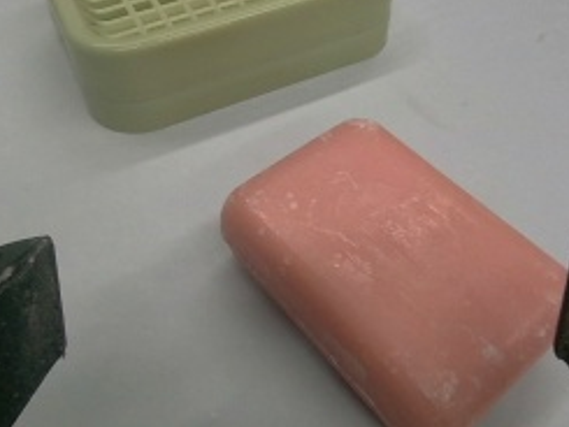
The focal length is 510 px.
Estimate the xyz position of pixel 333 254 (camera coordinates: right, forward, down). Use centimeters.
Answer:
(1.1, 11.9, 1.0)

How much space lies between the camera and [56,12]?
16.2cm

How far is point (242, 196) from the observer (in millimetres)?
128

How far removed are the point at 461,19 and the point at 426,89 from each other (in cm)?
4.9

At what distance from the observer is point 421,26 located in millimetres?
215

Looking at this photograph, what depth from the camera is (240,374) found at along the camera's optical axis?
12.8 cm

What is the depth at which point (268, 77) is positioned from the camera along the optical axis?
18.3 cm

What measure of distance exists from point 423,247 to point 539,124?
93 millimetres

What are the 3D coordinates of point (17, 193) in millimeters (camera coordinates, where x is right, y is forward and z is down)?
(-86, 158, -6)

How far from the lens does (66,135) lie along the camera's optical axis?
0.174m

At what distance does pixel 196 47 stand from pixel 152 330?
89 mm

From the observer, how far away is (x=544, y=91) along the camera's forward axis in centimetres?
19.4

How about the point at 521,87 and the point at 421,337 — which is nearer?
the point at 421,337

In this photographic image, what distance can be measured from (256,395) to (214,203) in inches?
2.42

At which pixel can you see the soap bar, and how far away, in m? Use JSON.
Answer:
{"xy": [398, 307], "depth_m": 0.113}

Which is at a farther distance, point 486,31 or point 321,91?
point 486,31

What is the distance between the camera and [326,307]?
114mm

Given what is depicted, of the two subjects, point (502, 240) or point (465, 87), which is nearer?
point (502, 240)
